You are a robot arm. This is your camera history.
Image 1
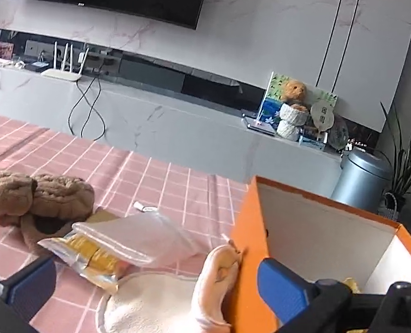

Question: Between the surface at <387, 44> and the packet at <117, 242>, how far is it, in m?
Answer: 1.95 m

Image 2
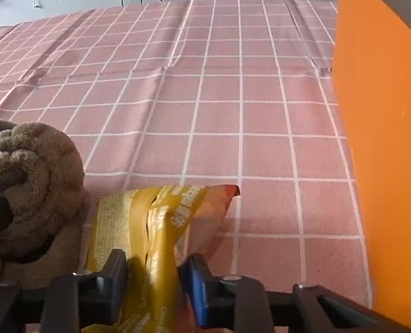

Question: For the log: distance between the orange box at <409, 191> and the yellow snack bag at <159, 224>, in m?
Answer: 0.11 m

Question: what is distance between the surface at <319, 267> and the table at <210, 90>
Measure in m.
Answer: 0.20 m

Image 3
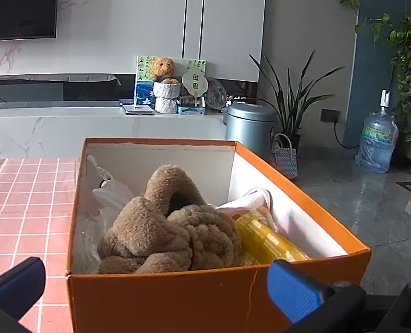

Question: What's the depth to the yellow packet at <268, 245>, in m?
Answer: 0.28 m

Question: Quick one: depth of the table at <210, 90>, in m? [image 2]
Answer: 0.32 m

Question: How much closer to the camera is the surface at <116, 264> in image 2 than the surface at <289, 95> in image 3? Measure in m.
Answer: 1.91 m

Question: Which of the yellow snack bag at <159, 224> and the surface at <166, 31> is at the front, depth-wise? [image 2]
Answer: the yellow snack bag at <159, 224>

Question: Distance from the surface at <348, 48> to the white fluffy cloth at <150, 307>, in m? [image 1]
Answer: 1.83 m

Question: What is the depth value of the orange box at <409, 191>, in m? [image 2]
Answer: 0.13 m

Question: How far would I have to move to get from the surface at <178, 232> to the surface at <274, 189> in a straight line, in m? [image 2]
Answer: 0.11 m

